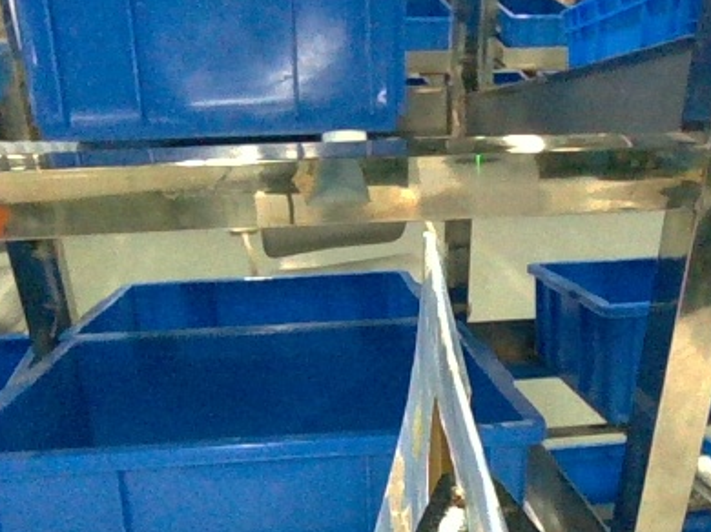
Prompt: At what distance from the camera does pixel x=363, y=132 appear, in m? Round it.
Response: Depth: 0.68 meters.

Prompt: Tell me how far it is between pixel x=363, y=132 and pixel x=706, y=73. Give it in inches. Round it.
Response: Just about 13 inches.

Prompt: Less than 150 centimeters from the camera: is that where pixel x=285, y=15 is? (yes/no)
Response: Yes

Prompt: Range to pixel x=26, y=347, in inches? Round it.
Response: 52 inches, roughly.

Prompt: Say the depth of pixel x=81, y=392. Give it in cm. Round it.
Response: I'd say 85 centimeters.

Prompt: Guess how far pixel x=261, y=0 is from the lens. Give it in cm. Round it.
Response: It's about 64 centimeters away.

